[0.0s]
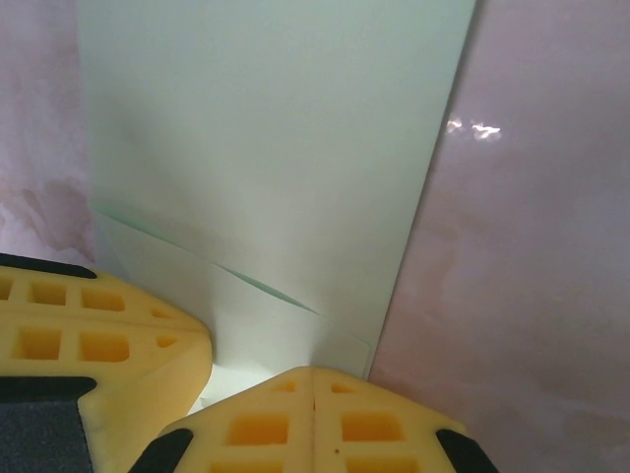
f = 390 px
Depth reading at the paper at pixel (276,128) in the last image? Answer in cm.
7.6
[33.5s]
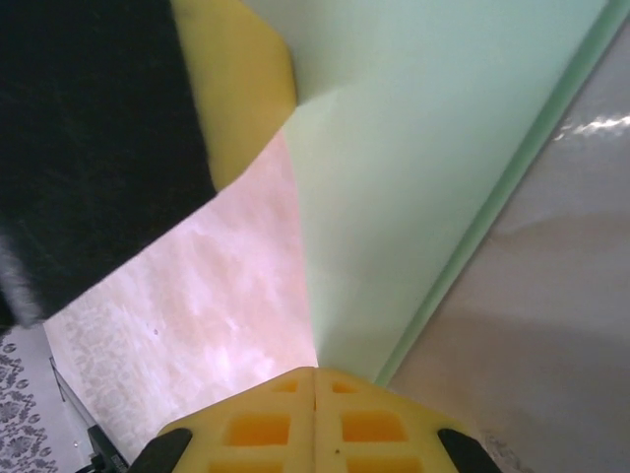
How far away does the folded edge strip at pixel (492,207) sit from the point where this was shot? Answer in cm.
6.6
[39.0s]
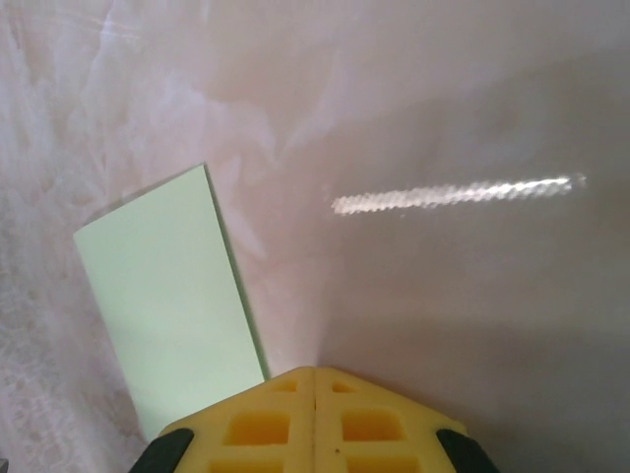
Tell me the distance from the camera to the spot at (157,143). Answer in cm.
11.4
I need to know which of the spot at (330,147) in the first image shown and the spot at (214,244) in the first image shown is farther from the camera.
spot at (214,244) in the first image shown
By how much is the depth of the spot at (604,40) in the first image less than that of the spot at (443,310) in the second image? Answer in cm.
2.8
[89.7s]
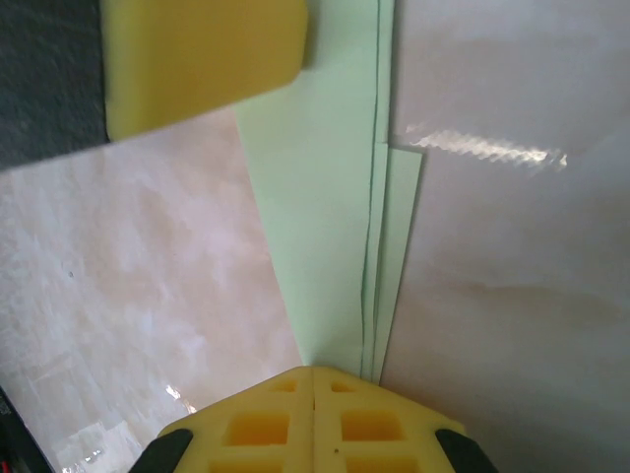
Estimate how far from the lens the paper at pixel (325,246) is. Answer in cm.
8.2
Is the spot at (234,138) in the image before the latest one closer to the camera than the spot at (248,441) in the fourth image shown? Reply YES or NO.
NO.
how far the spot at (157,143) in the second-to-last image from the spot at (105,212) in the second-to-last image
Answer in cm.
4.9
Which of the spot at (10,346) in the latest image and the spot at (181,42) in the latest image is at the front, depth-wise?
spot at (181,42) in the latest image
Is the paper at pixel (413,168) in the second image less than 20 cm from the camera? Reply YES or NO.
YES.
